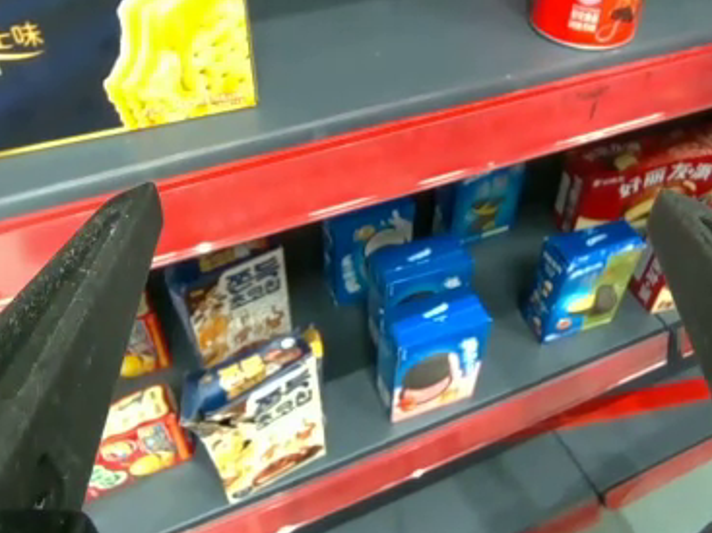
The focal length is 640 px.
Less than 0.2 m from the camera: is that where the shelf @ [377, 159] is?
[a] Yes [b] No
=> [b]
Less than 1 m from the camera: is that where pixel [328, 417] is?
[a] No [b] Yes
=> [b]
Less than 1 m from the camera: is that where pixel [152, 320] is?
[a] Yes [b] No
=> [a]
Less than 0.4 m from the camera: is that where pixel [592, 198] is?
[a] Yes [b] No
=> [b]
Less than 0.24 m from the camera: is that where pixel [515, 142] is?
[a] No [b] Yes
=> [a]
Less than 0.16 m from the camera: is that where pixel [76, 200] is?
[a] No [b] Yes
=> [a]
